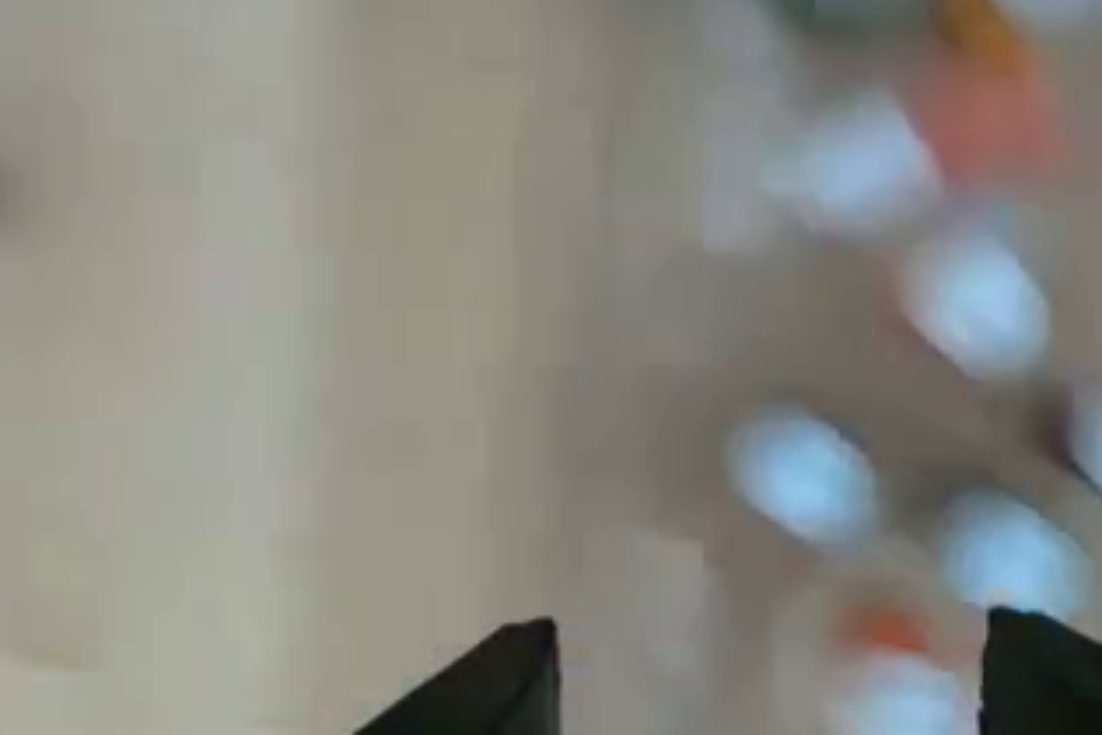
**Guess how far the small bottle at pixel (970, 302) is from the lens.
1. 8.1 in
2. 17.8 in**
1

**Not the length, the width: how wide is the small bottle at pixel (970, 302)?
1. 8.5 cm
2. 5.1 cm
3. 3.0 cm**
3

